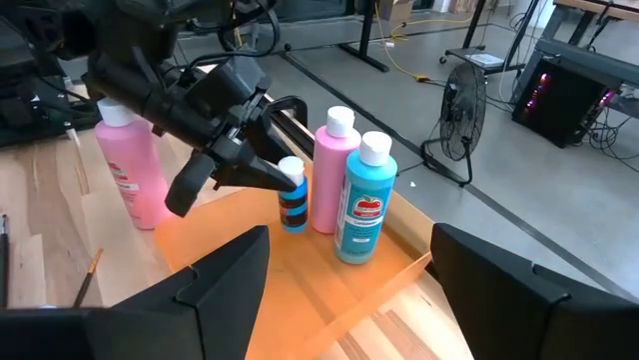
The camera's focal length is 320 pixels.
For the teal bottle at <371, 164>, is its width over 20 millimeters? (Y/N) Y.
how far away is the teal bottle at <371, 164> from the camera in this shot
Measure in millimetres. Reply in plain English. Judging by eye, the teal bottle at <371, 164> is 298 millimeters from the camera.
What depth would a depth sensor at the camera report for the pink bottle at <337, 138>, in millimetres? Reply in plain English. The camera is separated from the pink bottle at <337, 138> by 331 millimeters.
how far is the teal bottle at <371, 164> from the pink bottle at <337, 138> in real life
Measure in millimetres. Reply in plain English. The vector from the pink bottle at <337, 138> to the teal bottle at <371, 164> has a length of 53 millimeters.
